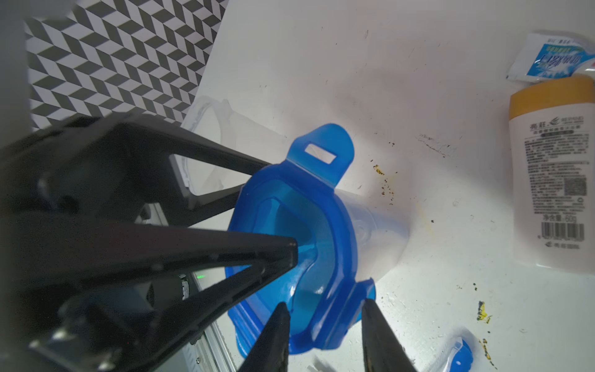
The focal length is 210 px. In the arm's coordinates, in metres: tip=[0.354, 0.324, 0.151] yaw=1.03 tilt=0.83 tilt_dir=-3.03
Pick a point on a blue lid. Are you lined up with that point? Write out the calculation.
Blue lid: at (327, 287)
Spot straight below the gripper: (315, 313)
Error right in the image ≈ 0.008 m
Error up in the image ≈ 0.013 m
Image right, in the arm's axes = (cos(yaw), sin(yaw)) = (cos(1.03), sin(1.03)) = (0.515, 0.857)
Image up, in the arm's axes = (-sin(yaw), cos(yaw)) = (-0.857, 0.515)
Move = error right · image right + error up · image up = 0.008 · (0.515, 0.857) + 0.013 · (-0.857, 0.515) = (-0.007, 0.014) m
Goal = tip + move = (0.354, 0.324) + (-0.007, 0.014) = (0.347, 0.338) m
Length of the move = √((-0.007)² + 0.014²) = 0.016 m
Lined up (within 0.02 m)? 0.016 < 0.02, so yes
